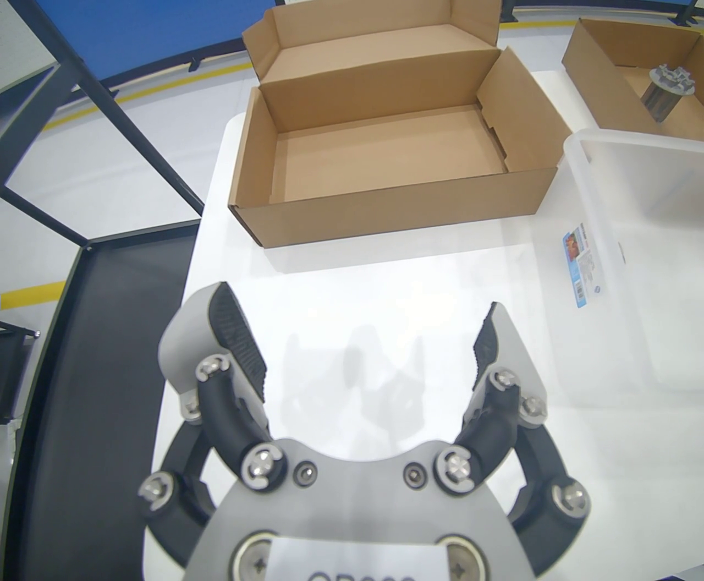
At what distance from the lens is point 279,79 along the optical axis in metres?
0.312

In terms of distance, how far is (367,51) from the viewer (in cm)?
33.9

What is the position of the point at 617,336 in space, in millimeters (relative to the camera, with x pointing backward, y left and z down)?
(-138, -152, 25)

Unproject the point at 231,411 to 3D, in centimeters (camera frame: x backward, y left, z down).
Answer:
(-7.4, 3.4, 3.4)

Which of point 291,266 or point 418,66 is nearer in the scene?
point 291,266

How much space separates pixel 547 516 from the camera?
2.30 inches

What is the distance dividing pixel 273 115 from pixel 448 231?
0.910ft

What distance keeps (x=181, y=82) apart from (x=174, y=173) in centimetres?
151.9

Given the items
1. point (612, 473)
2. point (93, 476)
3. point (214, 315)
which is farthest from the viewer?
point (93, 476)

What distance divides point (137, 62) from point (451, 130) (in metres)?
2.024

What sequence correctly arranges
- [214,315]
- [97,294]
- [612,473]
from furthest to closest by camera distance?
[97,294]
[612,473]
[214,315]

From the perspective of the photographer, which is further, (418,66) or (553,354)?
(418,66)

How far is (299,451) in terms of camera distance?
65 millimetres

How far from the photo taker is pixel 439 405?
21.1cm

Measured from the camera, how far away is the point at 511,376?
8.5 centimetres

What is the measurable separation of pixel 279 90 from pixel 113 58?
6.309ft

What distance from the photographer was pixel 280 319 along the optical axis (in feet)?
0.837

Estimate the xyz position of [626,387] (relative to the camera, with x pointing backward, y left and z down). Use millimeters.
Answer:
(-134, -155, 53)

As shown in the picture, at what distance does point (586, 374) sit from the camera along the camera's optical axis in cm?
17.5

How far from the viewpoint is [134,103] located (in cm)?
138.2

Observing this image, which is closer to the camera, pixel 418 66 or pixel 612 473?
pixel 612 473

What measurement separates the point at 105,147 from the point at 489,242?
1761 mm

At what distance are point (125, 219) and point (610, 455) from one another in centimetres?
138.5
